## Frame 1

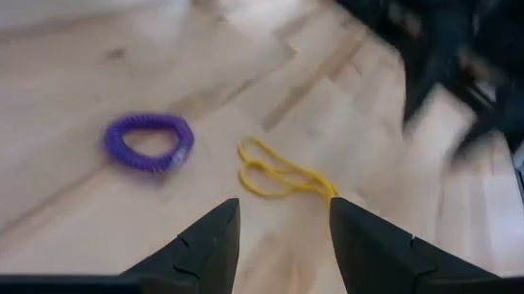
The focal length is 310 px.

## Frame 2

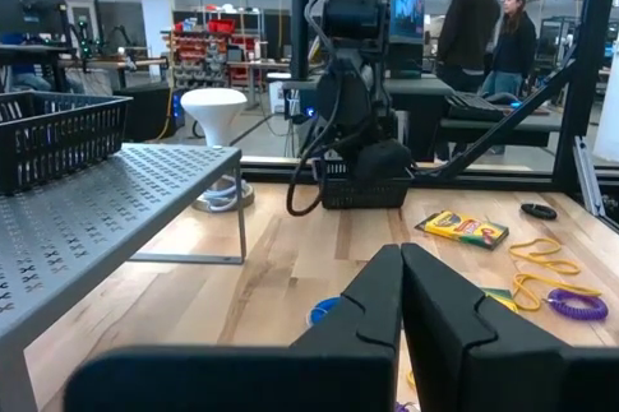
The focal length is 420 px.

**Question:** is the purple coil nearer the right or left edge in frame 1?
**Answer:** left

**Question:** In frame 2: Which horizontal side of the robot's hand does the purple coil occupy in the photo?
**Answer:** right

